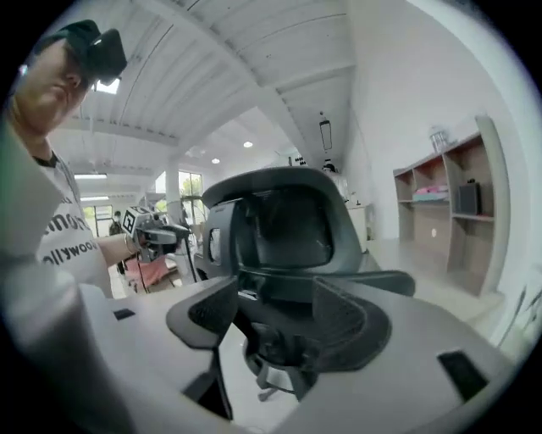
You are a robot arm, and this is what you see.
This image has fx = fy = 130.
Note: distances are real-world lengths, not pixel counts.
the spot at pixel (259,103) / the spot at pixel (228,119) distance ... 0.56 metres
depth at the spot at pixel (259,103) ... 1.46 metres
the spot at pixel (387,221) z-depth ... 1.30 metres
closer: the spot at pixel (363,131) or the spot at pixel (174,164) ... The spot at pixel (363,131)
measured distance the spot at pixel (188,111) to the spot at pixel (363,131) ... 2.74 metres
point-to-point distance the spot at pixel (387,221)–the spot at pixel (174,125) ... 3.61 metres
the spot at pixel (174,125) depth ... 1.65 metres
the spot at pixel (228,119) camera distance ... 1.67 metres
